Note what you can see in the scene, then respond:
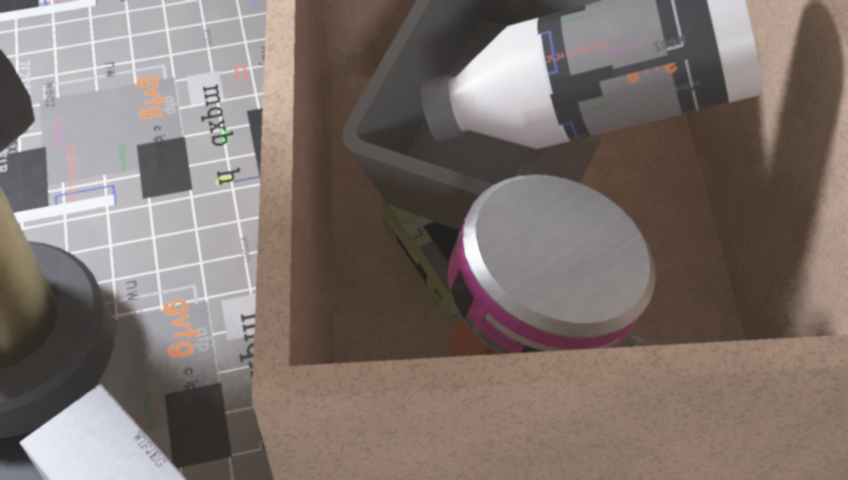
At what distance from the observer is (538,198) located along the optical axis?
0.493 metres

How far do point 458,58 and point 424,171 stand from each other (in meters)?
0.121

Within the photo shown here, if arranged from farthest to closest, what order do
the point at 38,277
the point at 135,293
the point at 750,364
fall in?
1. the point at 135,293
2. the point at 38,277
3. the point at 750,364

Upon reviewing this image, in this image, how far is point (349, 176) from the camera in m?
0.728

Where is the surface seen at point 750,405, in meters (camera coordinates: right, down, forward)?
(0.118, 0.060, 0.411)

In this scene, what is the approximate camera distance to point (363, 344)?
0.653 meters

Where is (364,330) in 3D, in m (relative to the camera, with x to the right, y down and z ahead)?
(-0.034, 0.052, 0.659)

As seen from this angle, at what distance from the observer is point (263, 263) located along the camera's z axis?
421 millimetres

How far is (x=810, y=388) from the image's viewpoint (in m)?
0.403

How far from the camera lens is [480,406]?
40.0 cm

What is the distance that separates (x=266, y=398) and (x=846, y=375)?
201 millimetres

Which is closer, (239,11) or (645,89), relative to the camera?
(645,89)

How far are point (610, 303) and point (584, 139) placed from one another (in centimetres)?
15.0

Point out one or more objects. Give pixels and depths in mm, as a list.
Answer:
- bottle [599, 71]: 499 mm

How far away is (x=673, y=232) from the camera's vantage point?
698mm

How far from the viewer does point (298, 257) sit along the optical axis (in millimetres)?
455

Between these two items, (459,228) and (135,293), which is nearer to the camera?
(459,228)

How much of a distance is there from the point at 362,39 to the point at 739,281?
289 millimetres
